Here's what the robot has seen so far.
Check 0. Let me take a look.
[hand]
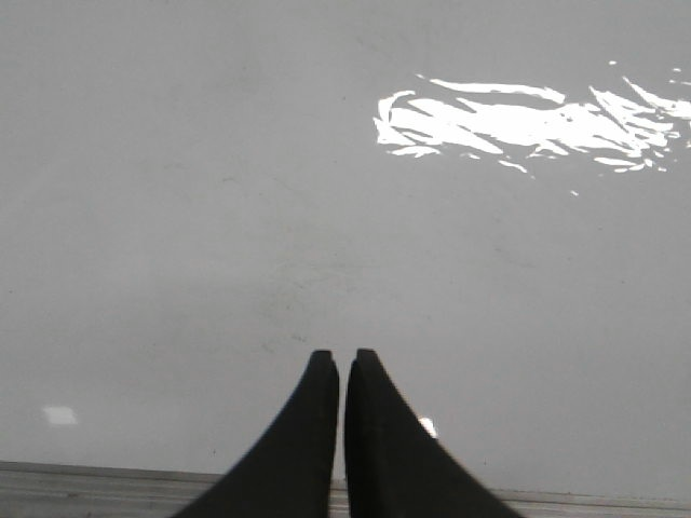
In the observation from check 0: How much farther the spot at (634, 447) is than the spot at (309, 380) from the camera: 0.092 metres.
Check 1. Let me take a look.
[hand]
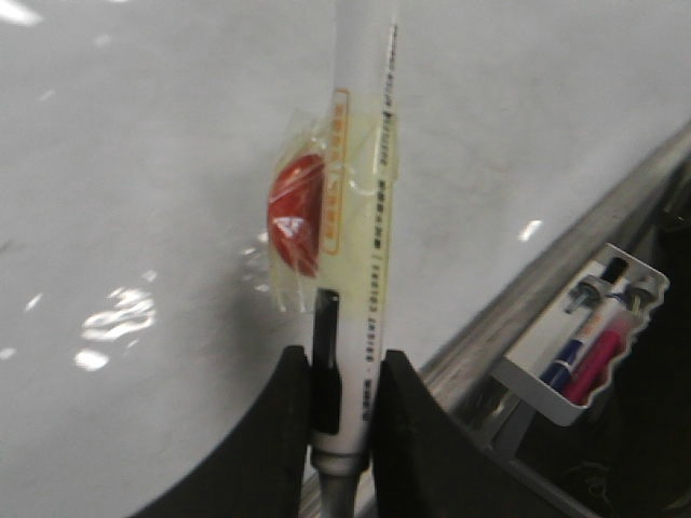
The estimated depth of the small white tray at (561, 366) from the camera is 0.414 metres.
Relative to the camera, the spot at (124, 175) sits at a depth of 0.140 metres.
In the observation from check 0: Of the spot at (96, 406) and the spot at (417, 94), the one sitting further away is the spot at (417, 94).
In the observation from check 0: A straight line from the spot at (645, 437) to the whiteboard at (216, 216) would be 0.175 metres long.
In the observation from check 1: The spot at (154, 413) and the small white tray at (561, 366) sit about 0.355 metres from each other.
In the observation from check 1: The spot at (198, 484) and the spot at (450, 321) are 0.153 metres apart.
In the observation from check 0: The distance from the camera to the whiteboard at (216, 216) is 0.207 metres.
